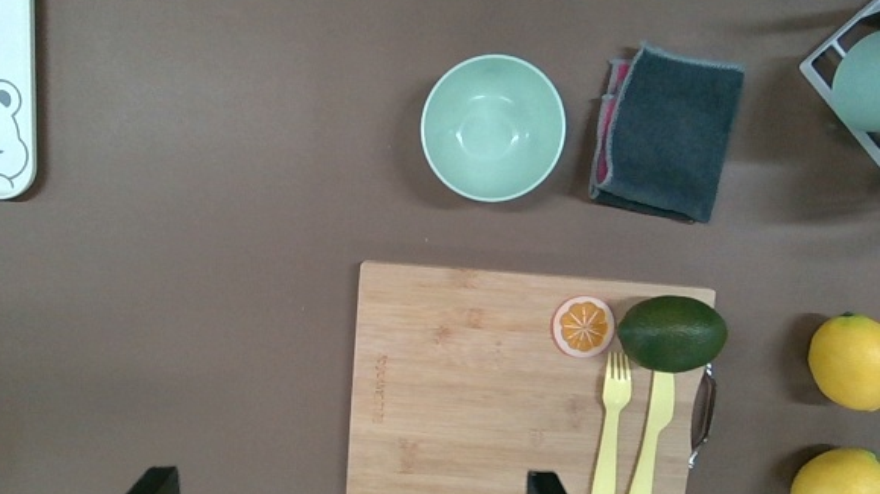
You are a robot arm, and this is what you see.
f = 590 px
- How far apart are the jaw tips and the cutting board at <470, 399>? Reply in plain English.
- The cutting board at <470, 399> sits 41.3 cm from the gripper's fingertips.
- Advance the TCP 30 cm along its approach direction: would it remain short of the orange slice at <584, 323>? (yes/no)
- Yes.
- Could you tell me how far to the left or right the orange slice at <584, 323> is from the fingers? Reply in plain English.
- The left/right gap between the gripper fingers and the orange slice at <584, 323> measures 18.8 cm to the right.
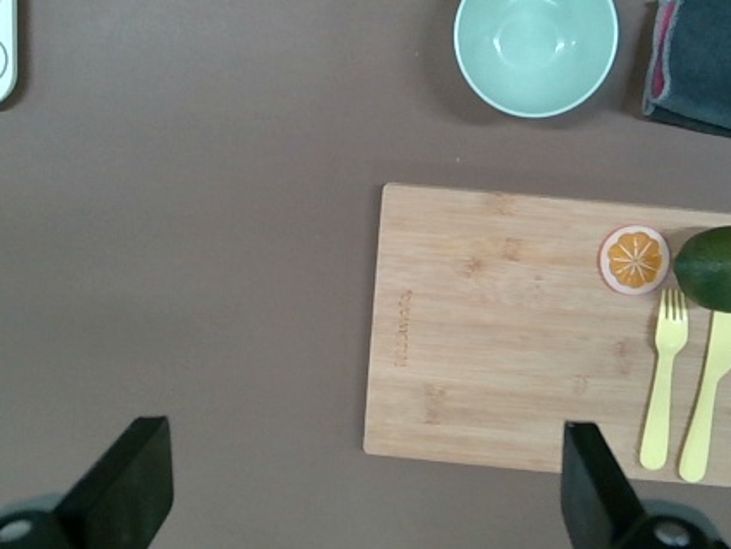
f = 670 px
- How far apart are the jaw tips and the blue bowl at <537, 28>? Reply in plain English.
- The blue bowl at <537, 28> sits 42.5 cm from the gripper's fingertips.
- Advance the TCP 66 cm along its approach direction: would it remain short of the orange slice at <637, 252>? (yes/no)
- No.
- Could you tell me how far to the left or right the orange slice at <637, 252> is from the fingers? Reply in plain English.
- The left/right gap between the gripper fingers and the orange slice at <637, 252> measures 19.5 cm to the right.
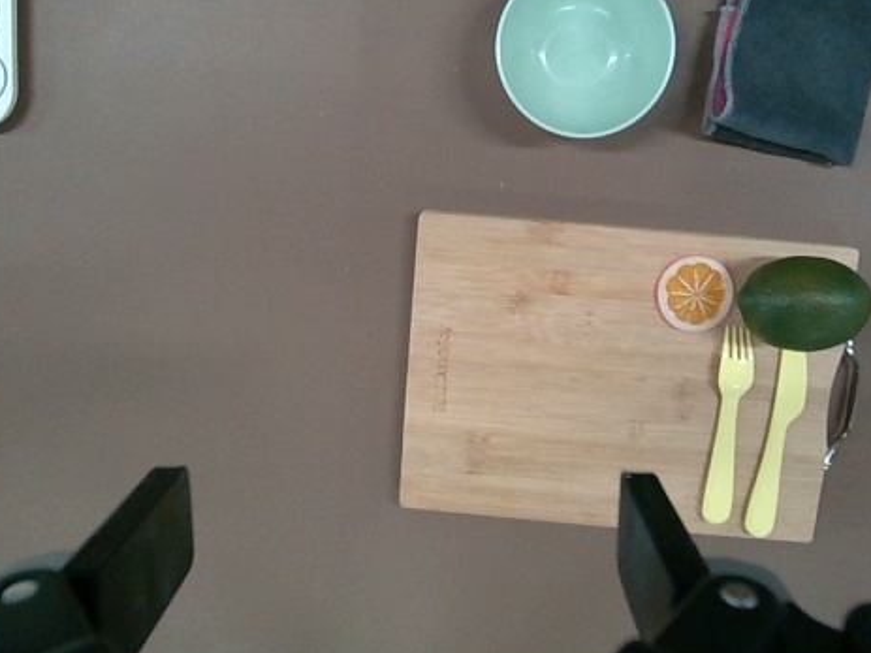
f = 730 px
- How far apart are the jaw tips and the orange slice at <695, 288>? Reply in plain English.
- The orange slice at <695, 288> sits 42.4 cm from the gripper's fingertips.
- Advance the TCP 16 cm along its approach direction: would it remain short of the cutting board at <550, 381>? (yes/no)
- Yes.
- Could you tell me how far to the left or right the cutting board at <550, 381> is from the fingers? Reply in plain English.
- The left/right gap between the gripper fingers and the cutting board at <550, 381> measures 8.4 cm to the right.
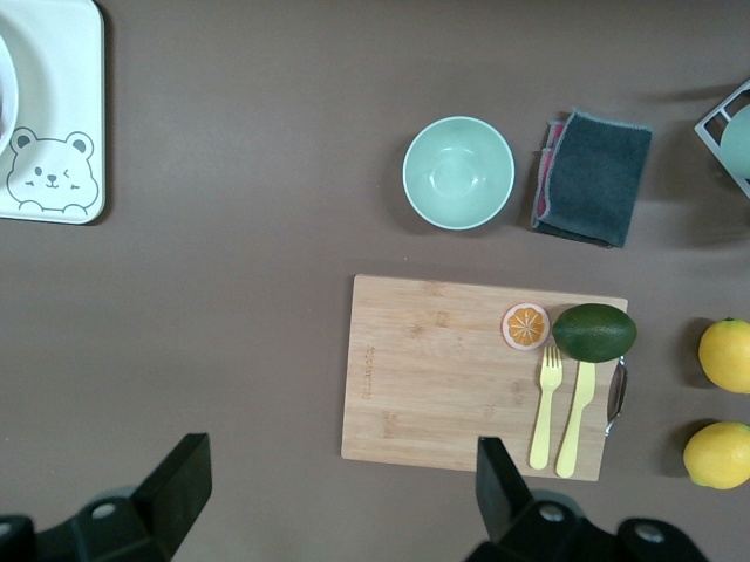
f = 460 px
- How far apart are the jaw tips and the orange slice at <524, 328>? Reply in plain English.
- The orange slice at <524, 328> sits 42.7 cm from the gripper's fingertips.
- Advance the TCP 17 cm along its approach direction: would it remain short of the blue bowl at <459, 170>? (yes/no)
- Yes.
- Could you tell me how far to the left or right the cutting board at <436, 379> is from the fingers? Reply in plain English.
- The left/right gap between the gripper fingers and the cutting board at <436, 379> measures 8.7 cm to the right.
